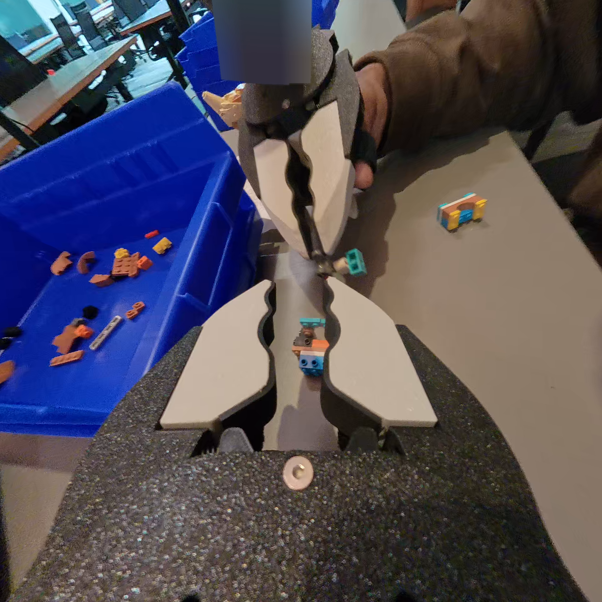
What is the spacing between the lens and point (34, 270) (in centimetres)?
29.6

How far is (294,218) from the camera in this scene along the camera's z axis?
0.531 feet

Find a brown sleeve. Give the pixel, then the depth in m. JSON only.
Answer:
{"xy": [472, 71], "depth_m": 0.244}

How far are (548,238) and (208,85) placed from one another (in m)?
0.704

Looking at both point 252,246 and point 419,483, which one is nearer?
point 419,483

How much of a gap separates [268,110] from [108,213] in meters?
0.203

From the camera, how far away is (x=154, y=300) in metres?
0.223

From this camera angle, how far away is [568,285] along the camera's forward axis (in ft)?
0.613

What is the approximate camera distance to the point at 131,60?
2145 mm

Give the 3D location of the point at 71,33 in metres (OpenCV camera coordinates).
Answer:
(-3.177, -3.702, 3.494)

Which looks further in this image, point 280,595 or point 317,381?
point 317,381

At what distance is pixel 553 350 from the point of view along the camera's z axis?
16.9cm

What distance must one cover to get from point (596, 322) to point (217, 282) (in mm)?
256

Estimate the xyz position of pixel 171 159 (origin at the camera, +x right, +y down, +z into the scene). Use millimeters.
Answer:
(-108, -118, 211)

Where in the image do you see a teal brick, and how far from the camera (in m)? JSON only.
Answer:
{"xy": [356, 262], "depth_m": 0.170}

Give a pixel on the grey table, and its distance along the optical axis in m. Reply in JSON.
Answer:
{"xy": [472, 293], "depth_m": 0.202}

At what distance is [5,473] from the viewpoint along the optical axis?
0.726ft

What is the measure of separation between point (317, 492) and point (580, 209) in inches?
14.18

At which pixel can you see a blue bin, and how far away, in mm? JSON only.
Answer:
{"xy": [208, 247], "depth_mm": 165}

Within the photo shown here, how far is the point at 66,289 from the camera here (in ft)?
0.936

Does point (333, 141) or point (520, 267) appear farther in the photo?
point (520, 267)
